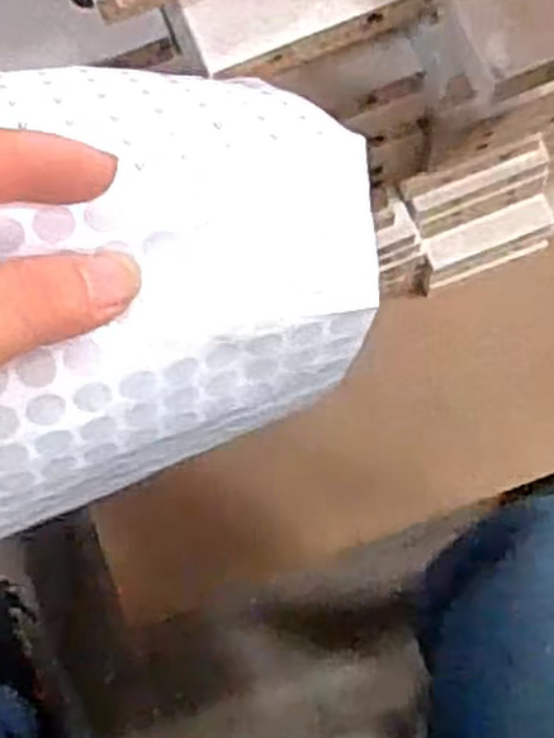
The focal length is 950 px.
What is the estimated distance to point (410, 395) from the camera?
602 mm

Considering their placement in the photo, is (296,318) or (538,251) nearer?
(296,318)

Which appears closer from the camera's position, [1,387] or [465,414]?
[1,387]

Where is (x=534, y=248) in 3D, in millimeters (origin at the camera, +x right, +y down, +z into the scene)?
(152, -71, 573)

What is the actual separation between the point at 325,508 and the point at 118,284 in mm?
393

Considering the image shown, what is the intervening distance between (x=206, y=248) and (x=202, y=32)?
94 millimetres

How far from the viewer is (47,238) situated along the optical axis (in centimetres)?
22.0

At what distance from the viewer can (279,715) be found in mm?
683

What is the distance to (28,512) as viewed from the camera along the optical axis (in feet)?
0.867

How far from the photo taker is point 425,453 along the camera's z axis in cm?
59.6

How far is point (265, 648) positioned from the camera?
68.6 cm

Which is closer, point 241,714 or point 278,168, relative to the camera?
point 278,168

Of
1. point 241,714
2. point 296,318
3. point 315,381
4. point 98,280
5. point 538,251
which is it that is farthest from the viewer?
point 241,714

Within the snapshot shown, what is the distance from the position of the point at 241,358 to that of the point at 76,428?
0.047 m

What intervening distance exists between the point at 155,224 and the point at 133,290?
1.7 cm

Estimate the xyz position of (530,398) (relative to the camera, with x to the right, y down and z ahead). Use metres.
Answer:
(0.156, 0.018, 0.593)

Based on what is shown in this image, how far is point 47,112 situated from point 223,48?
71mm

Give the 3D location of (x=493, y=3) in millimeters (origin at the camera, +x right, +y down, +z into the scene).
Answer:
(64, -108, 287)

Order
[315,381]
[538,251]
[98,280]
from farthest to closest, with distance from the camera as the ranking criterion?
[538,251] > [315,381] > [98,280]

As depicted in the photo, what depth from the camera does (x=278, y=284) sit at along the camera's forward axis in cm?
24.0

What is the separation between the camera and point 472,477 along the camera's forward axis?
591 millimetres

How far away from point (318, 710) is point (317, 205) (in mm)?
527

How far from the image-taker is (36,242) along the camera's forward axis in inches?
8.68
